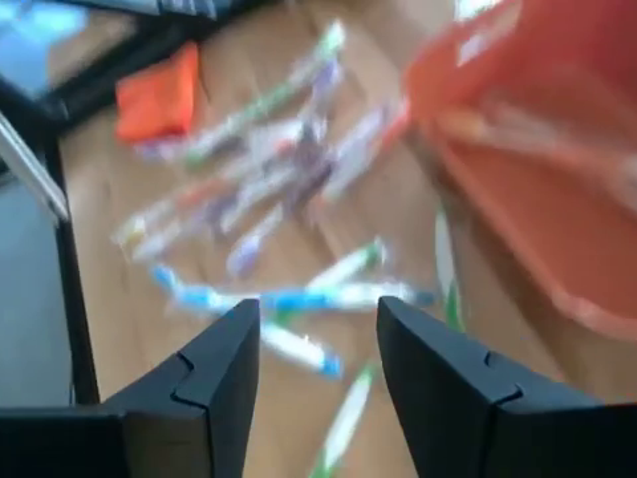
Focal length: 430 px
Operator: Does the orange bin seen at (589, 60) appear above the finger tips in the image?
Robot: Yes.
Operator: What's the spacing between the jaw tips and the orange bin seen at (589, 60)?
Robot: The gap from the gripper tips to the orange bin seen at (589, 60) is around 11.9 in.
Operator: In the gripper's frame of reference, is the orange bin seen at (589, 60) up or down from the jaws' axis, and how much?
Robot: The TCP, moving up or down in the gripper frame to center on the orange bin seen at (589, 60), needs to go 2.7 in up.
